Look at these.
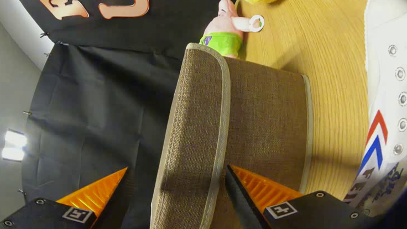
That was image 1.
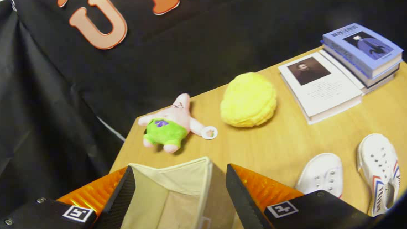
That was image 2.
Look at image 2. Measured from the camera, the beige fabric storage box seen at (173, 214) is 36.8cm away.
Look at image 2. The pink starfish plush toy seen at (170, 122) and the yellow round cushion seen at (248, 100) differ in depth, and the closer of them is the yellow round cushion.
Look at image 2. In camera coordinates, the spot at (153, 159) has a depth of 56.3cm.
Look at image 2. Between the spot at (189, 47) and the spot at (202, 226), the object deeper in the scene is the spot at (189, 47).
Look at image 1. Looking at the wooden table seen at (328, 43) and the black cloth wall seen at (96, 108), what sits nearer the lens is the wooden table.
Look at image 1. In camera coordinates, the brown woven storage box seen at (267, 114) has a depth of 19.2cm.
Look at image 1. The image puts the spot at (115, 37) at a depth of 96.4cm.
